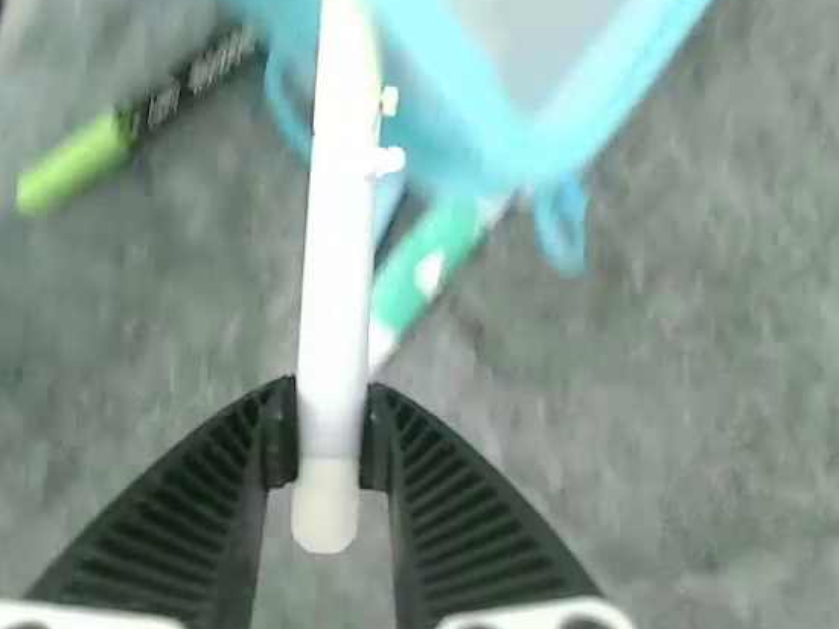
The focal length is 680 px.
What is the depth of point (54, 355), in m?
0.24
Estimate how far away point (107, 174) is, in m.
0.23
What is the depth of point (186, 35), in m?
0.22
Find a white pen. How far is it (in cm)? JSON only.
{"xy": [334, 264], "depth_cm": 12.4}
